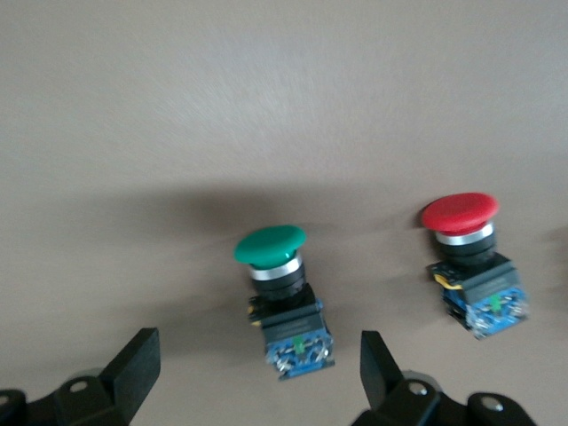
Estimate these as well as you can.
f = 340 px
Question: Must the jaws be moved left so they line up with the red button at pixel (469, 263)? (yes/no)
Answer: No.

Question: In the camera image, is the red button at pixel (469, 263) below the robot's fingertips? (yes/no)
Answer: No.

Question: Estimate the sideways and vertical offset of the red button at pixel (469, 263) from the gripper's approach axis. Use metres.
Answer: right: 0.113; up: 0.029

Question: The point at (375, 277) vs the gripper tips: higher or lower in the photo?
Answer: Higher.

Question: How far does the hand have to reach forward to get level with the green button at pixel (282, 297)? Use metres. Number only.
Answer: 0.019

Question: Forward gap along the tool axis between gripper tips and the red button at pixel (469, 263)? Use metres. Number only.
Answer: 0.029

